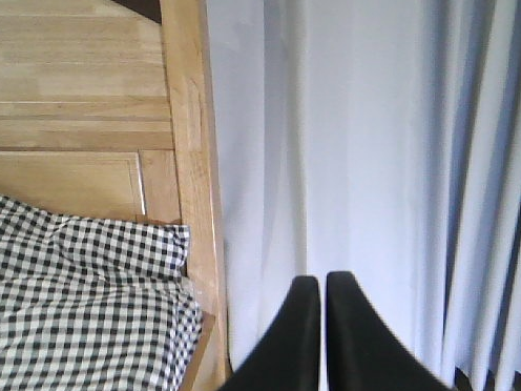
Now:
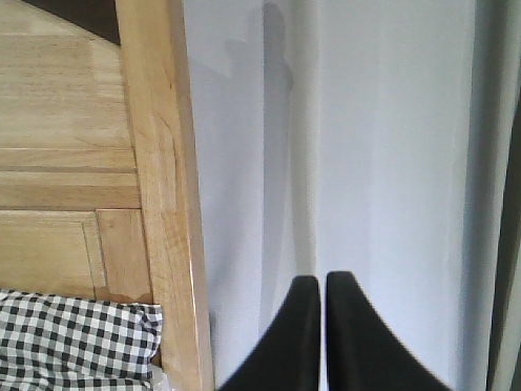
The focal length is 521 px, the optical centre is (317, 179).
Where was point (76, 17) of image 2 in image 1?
[128, 2]
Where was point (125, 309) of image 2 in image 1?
[160, 229]
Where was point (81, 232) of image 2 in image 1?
[127, 168]
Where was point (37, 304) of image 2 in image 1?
[93, 224]
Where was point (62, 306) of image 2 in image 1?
[112, 226]
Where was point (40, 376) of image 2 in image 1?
[99, 275]
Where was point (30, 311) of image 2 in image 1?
[89, 228]
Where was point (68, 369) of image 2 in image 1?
[119, 270]
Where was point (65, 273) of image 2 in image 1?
[113, 202]
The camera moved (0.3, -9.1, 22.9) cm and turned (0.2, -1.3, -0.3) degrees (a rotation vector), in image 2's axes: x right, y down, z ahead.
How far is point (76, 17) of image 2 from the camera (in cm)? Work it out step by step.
In image 1: (128, 2)
Lens distortion: small
Corrected for the turn = (128, 2) rotated by (-0.2, 1.3, 0.3) degrees = (142, 4)
Disparity in x = 142 - 76 = 66 px
Pixels from centre = 142 - 317 = -175 px
Depth = (focal length * move right - pixels from centre * move ahead) / disparity = (521 * 0.3 - (-175) * 22.9) / 66 = (156.3 - (-4007.5)) / 66 = 4163.8 / 66 = 63.1 cm
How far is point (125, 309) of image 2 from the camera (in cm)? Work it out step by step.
In image 1: (160, 229)
Lens distortion: small
Corrected for the turn = (160, 229) rotated by (-0.2, 1.3, 0.3) degrees = (172, 230)
Disparity in y = 230 - 309 = -79 px
Pixels from centre = 230 - 179 = 51 px
Depth = (focal length * move down - pixels from centre * move ahead) / disparity = (521 * (-9.1) - 51 * 22.9) / (-79) = (-4741.1 - 1167.9) / (-79) = -5909 / (-79) = 74.8 cm
